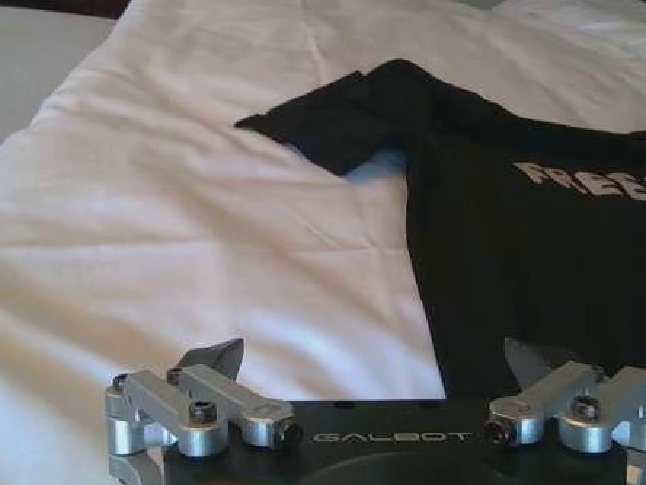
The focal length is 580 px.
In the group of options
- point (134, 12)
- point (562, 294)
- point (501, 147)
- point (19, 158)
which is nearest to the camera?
point (562, 294)

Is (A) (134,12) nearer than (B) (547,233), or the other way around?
(B) (547,233)

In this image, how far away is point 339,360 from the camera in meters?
0.314

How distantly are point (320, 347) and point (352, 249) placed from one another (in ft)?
0.314

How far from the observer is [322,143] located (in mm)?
516

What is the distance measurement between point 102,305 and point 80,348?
0.118ft

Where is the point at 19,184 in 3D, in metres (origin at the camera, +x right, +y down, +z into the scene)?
(-0.218, -0.042, 0.417)

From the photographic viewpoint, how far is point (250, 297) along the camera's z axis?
0.344 meters

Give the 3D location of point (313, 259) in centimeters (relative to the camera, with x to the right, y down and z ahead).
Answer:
(-0.6, 1.1, 38.1)

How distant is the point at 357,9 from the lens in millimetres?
1166

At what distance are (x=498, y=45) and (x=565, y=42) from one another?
0.811 ft

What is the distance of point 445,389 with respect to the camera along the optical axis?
1.002 ft

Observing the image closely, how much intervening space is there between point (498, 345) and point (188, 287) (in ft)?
0.600

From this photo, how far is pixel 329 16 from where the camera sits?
1.053 m

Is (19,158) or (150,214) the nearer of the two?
(150,214)

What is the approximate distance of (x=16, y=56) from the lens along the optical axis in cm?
116.0

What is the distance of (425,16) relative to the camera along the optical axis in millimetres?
1238

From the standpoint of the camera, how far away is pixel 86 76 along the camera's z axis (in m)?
0.618

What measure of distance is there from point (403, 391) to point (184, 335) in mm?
121

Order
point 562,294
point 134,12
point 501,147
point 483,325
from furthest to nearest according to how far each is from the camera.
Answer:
point 134,12, point 501,147, point 562,294, point 483,325

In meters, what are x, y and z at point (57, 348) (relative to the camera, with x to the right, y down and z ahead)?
(-0.132, 0.053, 0.292)

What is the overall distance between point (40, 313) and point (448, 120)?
45.9 centimetres

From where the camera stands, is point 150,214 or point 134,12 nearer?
point 150,214
